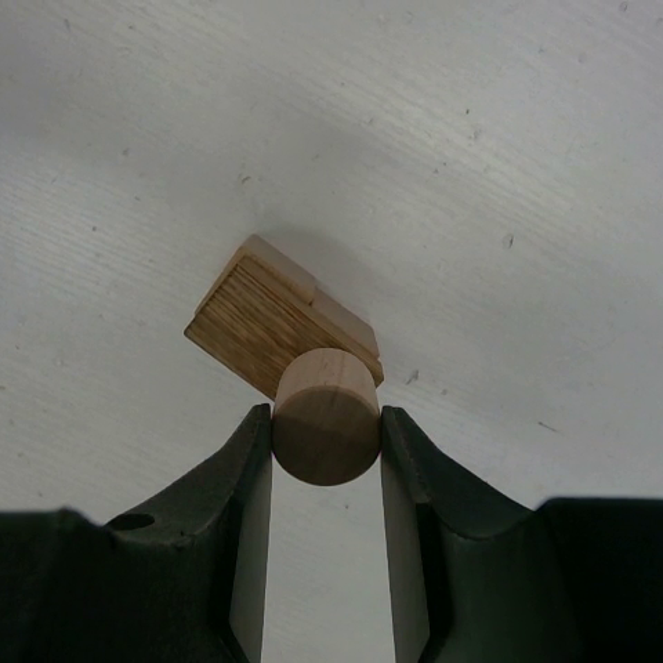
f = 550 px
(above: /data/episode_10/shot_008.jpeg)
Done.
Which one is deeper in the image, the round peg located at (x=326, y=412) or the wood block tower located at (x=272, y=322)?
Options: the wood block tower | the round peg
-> the wood block tower
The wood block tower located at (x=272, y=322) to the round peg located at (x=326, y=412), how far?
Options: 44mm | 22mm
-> 44mm
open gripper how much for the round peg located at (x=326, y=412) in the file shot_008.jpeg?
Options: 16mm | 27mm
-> 27mm
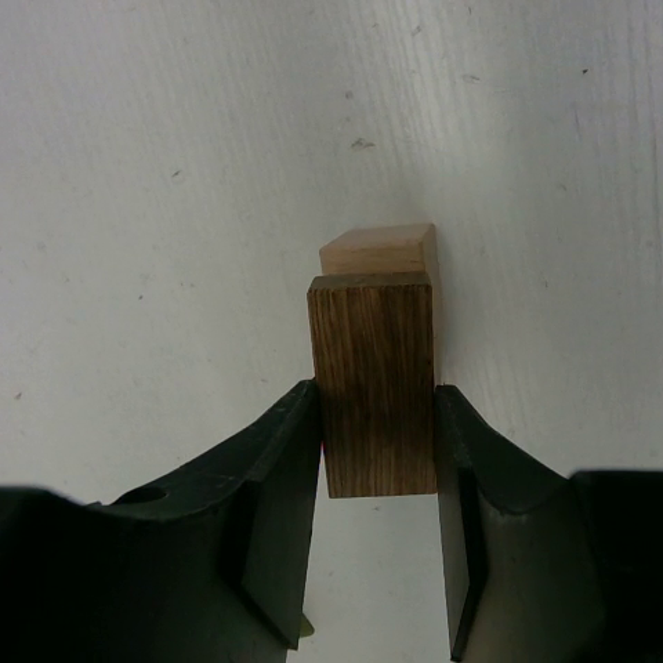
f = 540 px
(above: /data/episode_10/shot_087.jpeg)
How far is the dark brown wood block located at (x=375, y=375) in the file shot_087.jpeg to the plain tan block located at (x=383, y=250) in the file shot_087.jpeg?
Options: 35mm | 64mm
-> 35mm
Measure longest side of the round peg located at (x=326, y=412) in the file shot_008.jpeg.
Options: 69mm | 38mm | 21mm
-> 38mm
